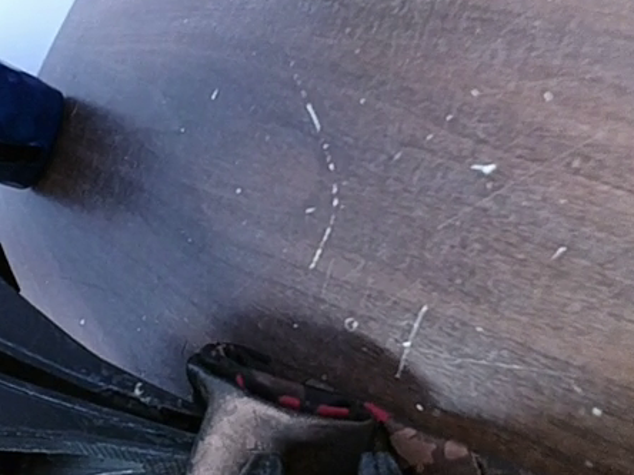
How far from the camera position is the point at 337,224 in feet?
0.436

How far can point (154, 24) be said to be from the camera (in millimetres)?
254

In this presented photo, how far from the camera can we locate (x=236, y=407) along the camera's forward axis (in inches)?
3.97

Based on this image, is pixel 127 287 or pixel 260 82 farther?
pixel 127 287

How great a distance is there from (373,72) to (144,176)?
12.0 centimetres

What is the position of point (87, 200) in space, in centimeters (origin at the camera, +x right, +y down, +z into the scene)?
(-12.5, -1.9, 24.4)

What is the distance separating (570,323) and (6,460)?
0.147 meters

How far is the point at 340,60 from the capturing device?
0.486 feet

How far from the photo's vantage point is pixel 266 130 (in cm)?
16.2

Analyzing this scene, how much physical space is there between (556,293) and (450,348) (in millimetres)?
26

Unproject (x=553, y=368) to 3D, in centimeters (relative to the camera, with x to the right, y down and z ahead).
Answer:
(4.8, 2.7, 8.8)

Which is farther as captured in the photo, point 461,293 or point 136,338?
point 136,338

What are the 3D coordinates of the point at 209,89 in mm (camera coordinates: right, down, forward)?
(-45, -62, 193)

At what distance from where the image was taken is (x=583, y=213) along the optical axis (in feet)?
0.302

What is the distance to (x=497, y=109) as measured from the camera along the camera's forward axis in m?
0.110

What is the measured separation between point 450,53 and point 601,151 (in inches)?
2.01

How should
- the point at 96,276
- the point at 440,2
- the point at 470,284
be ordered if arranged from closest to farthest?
1. the point at 470,284
2. the point at 440,2
3. the point at 96,276

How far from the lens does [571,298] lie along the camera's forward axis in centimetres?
9.0

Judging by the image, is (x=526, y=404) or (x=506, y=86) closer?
(x=526, y=404)

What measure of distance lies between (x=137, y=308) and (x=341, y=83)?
0.118 metres

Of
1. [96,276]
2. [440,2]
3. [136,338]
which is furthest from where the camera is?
[96,276]

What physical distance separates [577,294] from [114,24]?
13.14 inches

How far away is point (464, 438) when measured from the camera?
9.6cm
